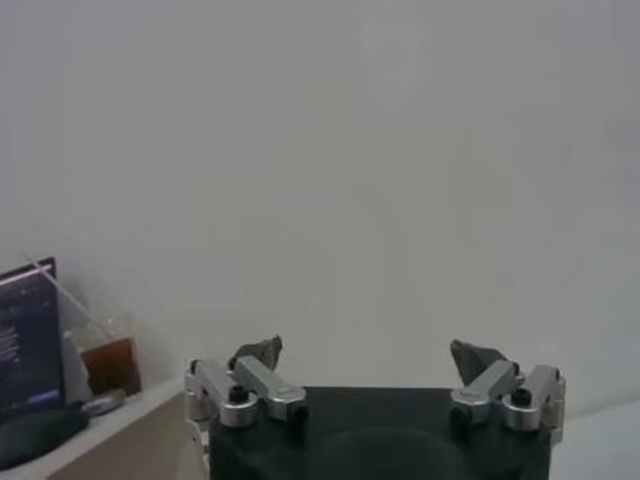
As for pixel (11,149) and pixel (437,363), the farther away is pixel (11,149).
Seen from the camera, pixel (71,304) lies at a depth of 78.2 cm.
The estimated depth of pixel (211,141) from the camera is 71.7 cm.
